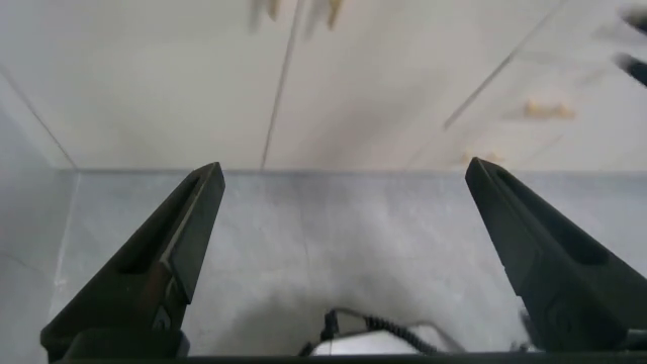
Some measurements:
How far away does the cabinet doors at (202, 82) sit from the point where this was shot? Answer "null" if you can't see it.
Depth: 541 millimetres.
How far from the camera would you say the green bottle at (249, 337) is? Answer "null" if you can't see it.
null
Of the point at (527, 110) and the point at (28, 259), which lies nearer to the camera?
The nearer one is the point at (28, 259).
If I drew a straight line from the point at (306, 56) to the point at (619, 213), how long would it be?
Approximately 1539 millimetres.
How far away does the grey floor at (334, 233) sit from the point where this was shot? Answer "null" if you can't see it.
Depth: 921 millimetres.
